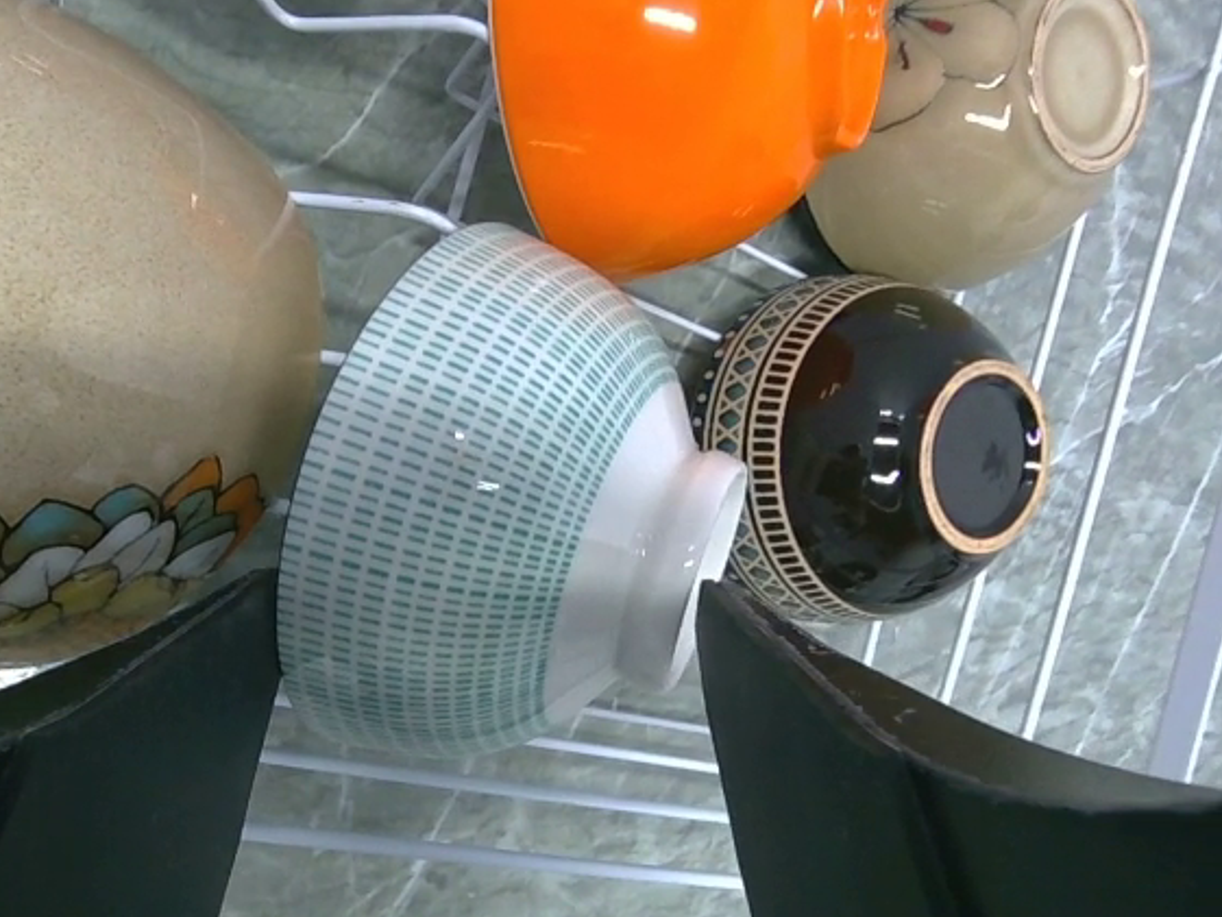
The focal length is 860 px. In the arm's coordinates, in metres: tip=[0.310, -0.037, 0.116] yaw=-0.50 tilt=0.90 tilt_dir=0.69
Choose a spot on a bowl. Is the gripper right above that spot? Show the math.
Bowl: pixel (883, 421)
Going straight down, the gripper lands at: (490, 594)
Gap right in the image ≈ 0.123 m
Gap up in the image ≈ 0.033 m
Image right, in the arm's axes = (cos(yaw), sin(yaw)) = (cos(-0.50), sin(-0.50)) = (0.878, -0.479)
Image up, in the arm's axes = (-sin(yaw), cos(yaw)) = (0.479, 0.878)
Move = gap right × image right + gap up × image up = 0.123 × (0.878, -0.479) + 0.033 × (0.479, 0.878) = (0.124, -0.030) m
New position = tip + move = (0.310, -0.037) + (0.124, -0.030) = (0.434, -0.067) m
Distance to move = √(0.124² + (-0.030)²) = 0.128 m
Lined up (within 0.02 m)? 0.128 ≥ 0.02, so no
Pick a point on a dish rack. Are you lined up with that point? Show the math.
Dish rack: pixel (630, 732)
Going straight down, the gripper lands at: (490, 594)
Gap right in the image ≈ 0.098 m
Gap up in the image ≈ -0.074 m
Image right, in the arm's axes = (cos(yaw), sin(yaw)) = (cos(-0.50), sin(-0.50)) = (0.878, -0.479)
Image up, in the arm's axes = (-sin(yaw), cos(yaw)) = (0.479, 0.878)
Move = gap right × image right + gap up × image up = 0.098 × (0.878, -0.479) + (-0.074) × (0.479, 0.878) = (0.051, -0.112) m
New position = tip + move = (0.310, -0.037) + (0.051, -0.112) = (0.361, -0.149) m
Distance to move = √(0.051² + (-0.112)²) = 0.123 m
Lined up (within 0.02 m)? 0.123 ≥ 0.02, so no
